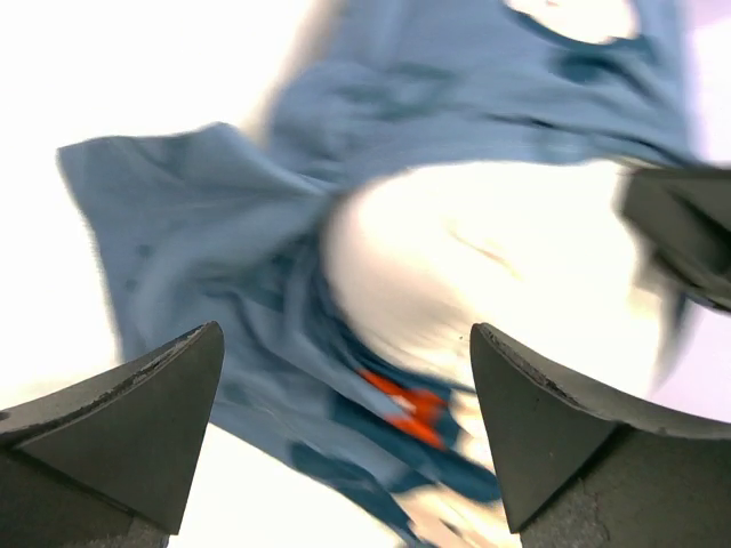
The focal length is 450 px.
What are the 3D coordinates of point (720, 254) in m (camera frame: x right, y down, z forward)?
(0.172, -0.012, 0.214)

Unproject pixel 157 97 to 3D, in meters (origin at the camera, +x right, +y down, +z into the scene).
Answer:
(-0.135, -0.119, 0.291)

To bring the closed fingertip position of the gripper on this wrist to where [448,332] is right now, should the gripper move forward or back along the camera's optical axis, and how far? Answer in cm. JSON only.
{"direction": "forward", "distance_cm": 5.2}

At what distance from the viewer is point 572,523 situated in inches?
3.06

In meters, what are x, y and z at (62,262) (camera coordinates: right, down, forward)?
(-0.170, -0.010, 0.252)

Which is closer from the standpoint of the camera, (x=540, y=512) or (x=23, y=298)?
(x=540, y=512)

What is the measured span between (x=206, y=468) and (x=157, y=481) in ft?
0.736

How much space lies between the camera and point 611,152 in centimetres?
22.2

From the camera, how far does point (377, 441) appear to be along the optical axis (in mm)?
272

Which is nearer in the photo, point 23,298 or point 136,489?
point 136,489

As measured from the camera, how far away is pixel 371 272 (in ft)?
0.660

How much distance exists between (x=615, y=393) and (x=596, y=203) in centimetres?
15.9

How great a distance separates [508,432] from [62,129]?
0.282 meters

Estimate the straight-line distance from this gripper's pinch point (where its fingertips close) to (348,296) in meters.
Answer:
0.065

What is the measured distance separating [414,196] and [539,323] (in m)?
0.084

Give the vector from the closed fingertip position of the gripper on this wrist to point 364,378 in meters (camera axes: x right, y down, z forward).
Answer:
(0.006, 0.035, 0.088)

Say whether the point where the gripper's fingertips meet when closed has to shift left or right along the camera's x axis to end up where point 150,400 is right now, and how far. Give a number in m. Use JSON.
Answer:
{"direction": "left", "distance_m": 0.042}

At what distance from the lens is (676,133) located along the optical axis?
0.746ft

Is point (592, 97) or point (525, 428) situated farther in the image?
point (592, 97)

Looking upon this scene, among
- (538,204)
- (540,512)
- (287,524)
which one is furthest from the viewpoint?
(287,524)

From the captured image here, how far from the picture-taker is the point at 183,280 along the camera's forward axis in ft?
0.815

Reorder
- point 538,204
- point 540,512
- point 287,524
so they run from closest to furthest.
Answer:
point 540,512 < point 538,204 < point 287,524

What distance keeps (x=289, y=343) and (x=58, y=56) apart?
21.1 centimetres

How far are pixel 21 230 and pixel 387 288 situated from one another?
20.2 cm

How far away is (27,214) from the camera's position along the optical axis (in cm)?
24.2

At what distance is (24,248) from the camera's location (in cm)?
24.0

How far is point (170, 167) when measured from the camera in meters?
0.241
